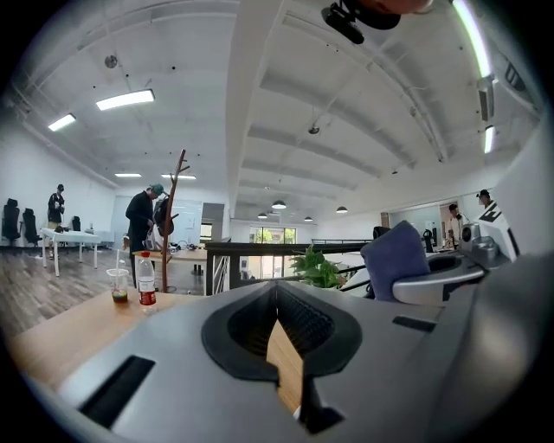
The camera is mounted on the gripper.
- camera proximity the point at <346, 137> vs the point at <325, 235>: the point at <346, 137>
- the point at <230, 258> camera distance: 2.4 ft
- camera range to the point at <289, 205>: 19.5 ft
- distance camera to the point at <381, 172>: 14.4 ft
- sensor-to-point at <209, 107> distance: 6.7 ft
